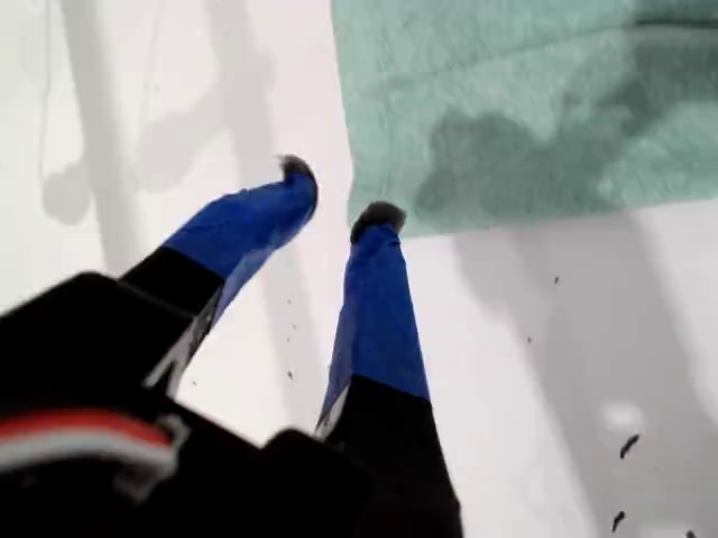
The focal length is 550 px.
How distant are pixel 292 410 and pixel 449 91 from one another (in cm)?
22.6

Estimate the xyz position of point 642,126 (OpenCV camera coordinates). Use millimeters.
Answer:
(112, -56, 217)

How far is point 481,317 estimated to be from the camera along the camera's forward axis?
272 mm

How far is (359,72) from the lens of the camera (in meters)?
0.29

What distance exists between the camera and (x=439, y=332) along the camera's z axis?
0.946 feet

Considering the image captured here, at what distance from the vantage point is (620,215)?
0.23m

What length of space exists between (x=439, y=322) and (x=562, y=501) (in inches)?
3.99

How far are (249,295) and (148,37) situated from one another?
0.644 ft

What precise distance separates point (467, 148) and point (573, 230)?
0.06 metres

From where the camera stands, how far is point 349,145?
0.30 meters

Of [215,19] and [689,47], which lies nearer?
[689,47]

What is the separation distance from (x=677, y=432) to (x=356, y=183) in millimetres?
188

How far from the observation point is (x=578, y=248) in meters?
0.24

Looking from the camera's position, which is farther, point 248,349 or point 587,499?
point 248,349

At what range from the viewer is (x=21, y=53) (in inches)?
19.68

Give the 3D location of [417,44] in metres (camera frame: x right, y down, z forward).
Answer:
(0.030, -0.108, 0.266)

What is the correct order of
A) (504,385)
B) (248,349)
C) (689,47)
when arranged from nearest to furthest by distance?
(689,47), (504,385), (248,349)

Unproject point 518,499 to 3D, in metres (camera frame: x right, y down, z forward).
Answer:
(0.081, 0.115, 0.276)

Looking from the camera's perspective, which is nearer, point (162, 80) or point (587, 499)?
point (587, 499)

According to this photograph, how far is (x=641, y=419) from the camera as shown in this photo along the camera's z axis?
23.5cm

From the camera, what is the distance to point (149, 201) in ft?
1.39

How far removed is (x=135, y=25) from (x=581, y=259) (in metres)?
0.35

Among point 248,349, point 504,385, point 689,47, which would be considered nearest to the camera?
point 689,47
